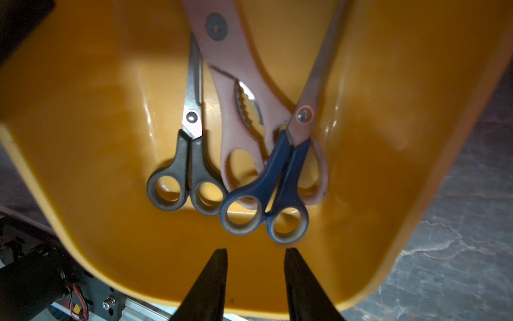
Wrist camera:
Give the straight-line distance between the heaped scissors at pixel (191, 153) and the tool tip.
approx. 8.4cm
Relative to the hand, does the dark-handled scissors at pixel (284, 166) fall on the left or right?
right
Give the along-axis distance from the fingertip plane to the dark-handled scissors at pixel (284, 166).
approx. 4.5cm
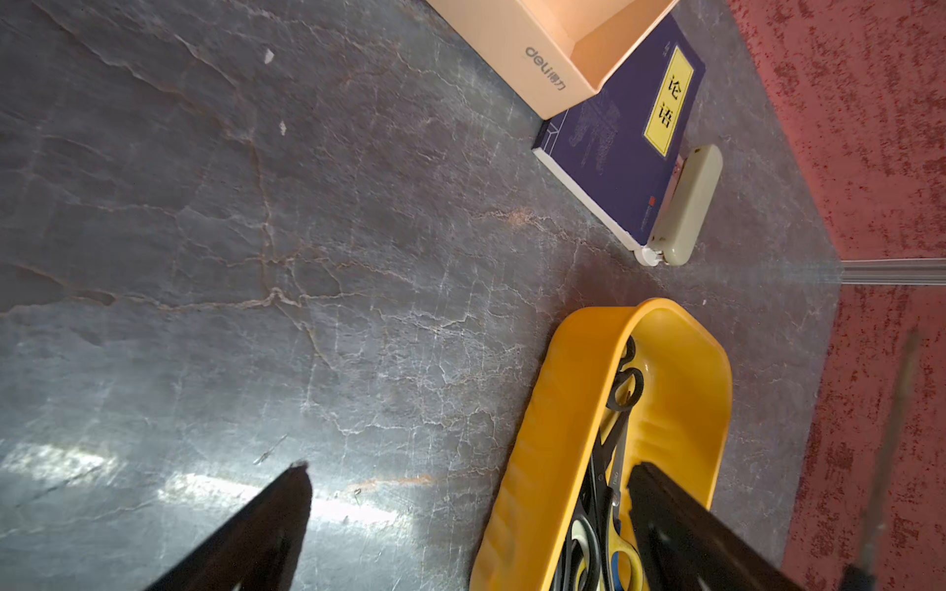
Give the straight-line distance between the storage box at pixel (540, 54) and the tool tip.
approx. 20.2cm
